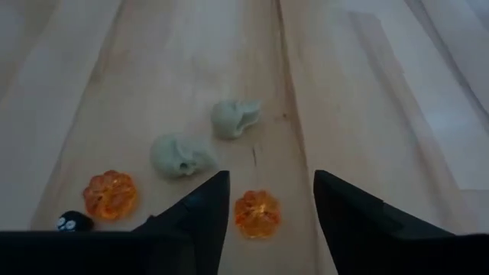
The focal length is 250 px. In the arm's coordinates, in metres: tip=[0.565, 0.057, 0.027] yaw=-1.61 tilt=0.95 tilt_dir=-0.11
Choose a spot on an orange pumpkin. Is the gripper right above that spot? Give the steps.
Orange pumpkin: pixel (257, 212)
Going straight down, the gripper lands at: (263, 196)
Offset right in the picture ≈ -0.004 m
Offset up in the picture ≈ -0.008 m
Picture right, in the arm's axes = (cos(yaw), sin(yaw)) = (cos(-1.61), sin(-1.61)) = (-0.039, -0.999)
Picture up, in the arm's axes = (-sin(yaw), cos(yaw)) = (0.999, -0.039)
Move = offset right * picture right + offset up * picture up = -0.004 * (-0.039, -0.999) + (-0.008) * (0.999, -0.039) = (-0.008, 0.004) m
Target = tip + move = (0.565, 0.057) + (-0.008, 0.004) = (0.557, 0.061) m
Length of the move = sqrt((-0.008)^2 + 0.004^2) = 0.009 m
Lined up (within 0.02 m)? 0.009 < 0.02, so yes
